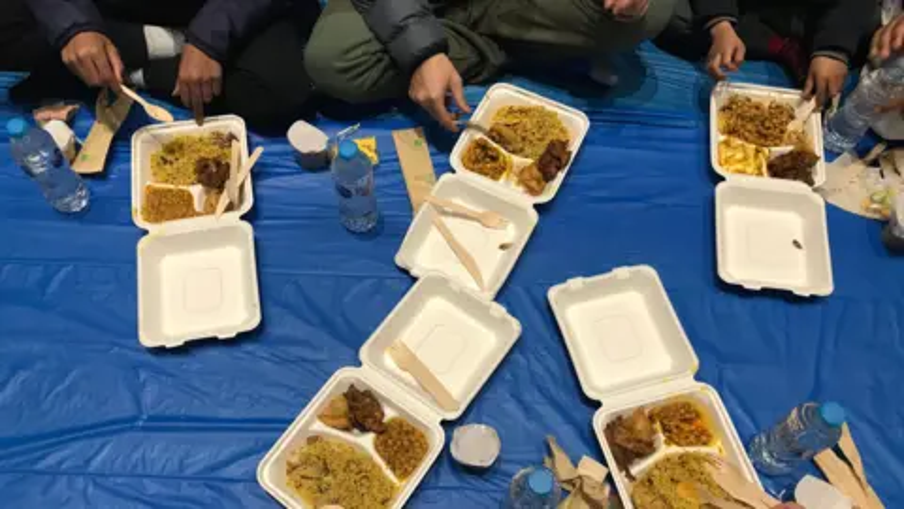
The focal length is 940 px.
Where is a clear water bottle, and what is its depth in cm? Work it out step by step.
Position in the image: (797, 438)
Edges: (754, 464), (842, 410)
Apparent size = √((842 − 754)² + (464 − 410)²) = 103 px
True size ≈ 17.2 cm
Depth = focal length × true size / apparent size = 940 × 17.2 / 103 = 157.0 cm
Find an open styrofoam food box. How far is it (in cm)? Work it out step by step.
Position in the image: (193, 255)
Edges: (181, 123), (200, 338)
Apparent size = √((200 − 181)² + (338 − 123)²) = 216 px
True size ≈ 40.6 cm
Depth = focal length × true size / apparent size = 940 × 40.6 / 216 = 176.7 cm
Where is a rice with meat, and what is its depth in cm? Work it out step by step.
Position in the image: (189, 157)
Edges: (151, 172), (230, 140)
Apparent size = √((230 − 151)² + (172 − 140)²) = 85 px
True size ≈ 17.1 cm
Depth = focal length × true size / apparent size = 940 × 17.1 / 85 = 189.1 cm
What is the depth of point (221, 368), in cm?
169.8
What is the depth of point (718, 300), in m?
1.801
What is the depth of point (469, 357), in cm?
172.2
